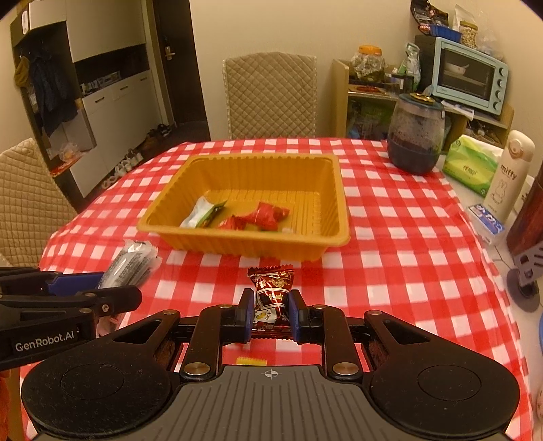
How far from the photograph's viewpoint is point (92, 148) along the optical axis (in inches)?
69.52

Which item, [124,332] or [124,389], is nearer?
[124,389]

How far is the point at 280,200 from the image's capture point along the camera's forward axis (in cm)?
43.5

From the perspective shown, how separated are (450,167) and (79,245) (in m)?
0.808

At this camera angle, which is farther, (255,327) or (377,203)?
(377,203)

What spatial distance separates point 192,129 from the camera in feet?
9.374

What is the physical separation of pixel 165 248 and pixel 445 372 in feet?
1.256

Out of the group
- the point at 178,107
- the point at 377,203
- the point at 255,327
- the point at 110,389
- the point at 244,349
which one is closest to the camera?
the point at 110,389

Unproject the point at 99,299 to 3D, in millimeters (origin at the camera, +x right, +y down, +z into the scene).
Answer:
(-107, 40, 128)

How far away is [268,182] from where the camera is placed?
0.450 m

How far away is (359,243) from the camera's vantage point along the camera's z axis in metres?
0.350

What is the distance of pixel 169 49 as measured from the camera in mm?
2295

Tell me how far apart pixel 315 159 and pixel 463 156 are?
1.215 feet

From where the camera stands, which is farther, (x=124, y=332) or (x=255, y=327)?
(x=255, y=327)

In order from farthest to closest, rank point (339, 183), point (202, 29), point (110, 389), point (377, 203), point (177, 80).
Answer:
point (177, 80)
point (202, 29)
point (377, 203)
point (339, 183)
point (110, 389)

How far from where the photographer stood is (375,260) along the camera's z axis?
1.069 ft

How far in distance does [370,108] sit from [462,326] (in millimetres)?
1294

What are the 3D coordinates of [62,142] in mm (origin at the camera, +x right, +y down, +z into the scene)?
(-1851, -814, 1571)

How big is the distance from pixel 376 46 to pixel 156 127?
8.785 ft

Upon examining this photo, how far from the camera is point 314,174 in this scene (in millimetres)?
428

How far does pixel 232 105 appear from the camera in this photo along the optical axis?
1.080m

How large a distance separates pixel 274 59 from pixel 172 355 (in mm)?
1202

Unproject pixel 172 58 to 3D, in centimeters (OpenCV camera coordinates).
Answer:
(-121.5, -217.2, 239.1)
